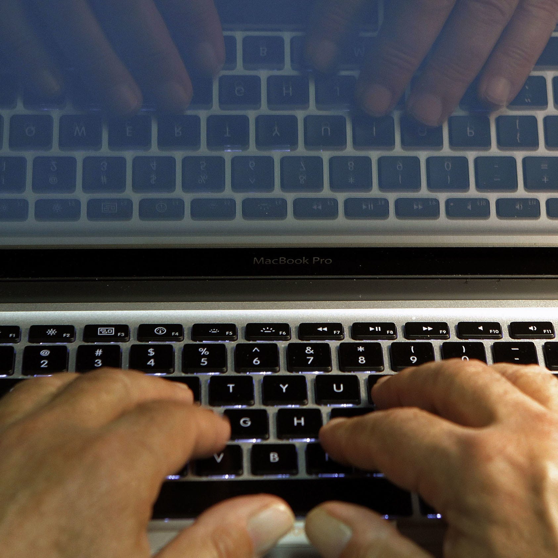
the black keyboard key at [287, 490] z distance from camera:
273mm.
the black keyboard key at [287, 490] ↔ point [381, 126] distance:
151mm.
point [40, 15]–point [196, 332] distance:
139mm.
camera depth of point [40, 15]:
292mm.
point [381, 126] distance from lens:
310mm.
depth at point [196, 332]:
306mm.
point [117, 305] z distance from camera:
316mm.
